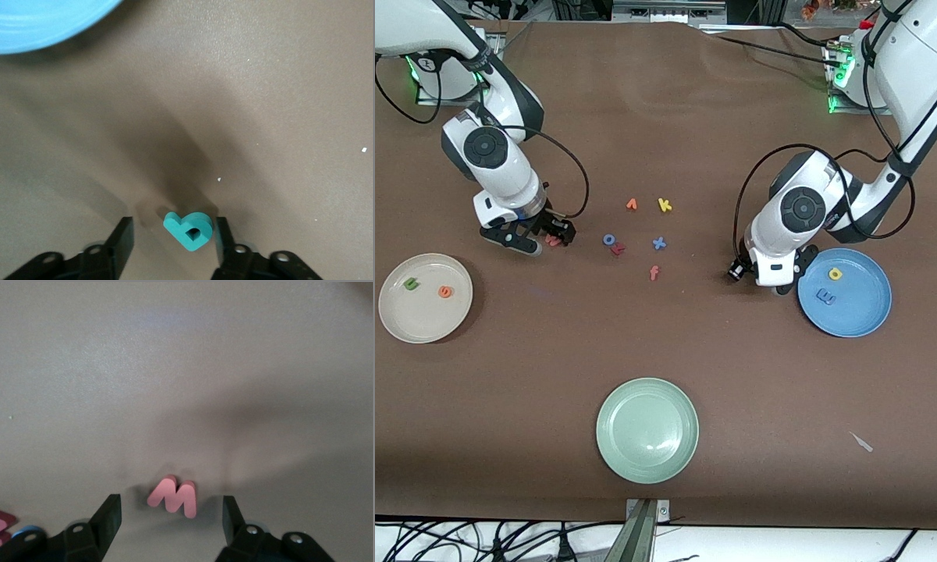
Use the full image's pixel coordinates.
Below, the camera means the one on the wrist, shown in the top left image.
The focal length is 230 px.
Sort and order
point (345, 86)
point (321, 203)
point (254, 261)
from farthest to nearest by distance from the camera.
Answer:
point (321, 203), point (345, 86), point (254, 261)

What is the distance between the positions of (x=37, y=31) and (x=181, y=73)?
7.5cm

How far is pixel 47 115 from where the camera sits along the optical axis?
0.139 meters

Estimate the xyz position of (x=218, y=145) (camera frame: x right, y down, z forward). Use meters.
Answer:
(0.019, 0.002, 0.142)

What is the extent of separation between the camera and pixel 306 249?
161 mm

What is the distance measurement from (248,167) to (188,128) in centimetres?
4.6

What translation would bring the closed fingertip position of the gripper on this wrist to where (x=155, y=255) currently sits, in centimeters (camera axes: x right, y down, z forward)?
(-1.4, 2.1, 0.2)

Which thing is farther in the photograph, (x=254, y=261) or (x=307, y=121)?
(x=307, y=121)

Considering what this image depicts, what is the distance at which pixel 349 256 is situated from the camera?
16.2 cm

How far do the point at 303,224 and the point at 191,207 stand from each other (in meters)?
0.079

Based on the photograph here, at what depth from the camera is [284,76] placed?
13.0cm

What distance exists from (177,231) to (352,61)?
0.484ft

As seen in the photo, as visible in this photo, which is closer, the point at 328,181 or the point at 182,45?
the point at 182,45

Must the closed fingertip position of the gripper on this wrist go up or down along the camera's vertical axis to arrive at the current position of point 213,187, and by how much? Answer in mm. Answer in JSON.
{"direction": "up", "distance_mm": 32}

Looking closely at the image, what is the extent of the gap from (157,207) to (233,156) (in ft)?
0.205

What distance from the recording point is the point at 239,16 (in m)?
0.122

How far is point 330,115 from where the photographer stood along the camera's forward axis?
5.31 inches

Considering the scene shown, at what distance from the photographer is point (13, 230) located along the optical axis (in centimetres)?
16.3

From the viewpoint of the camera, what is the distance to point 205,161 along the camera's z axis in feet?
0.475

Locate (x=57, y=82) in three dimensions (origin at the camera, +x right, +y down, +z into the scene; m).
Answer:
(-0.077, -0.035, 0.132)

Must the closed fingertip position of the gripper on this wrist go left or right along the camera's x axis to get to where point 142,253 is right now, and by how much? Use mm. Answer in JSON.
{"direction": "left", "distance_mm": 23}

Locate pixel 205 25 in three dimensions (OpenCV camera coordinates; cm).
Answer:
(0.9, -6.4, 12.3)

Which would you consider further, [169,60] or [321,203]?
[321,203]

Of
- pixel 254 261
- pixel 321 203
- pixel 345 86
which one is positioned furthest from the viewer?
pixel 321 203

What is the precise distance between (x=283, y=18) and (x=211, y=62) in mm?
45

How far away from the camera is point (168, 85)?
13.2 cm

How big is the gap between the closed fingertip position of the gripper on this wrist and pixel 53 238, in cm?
8.9
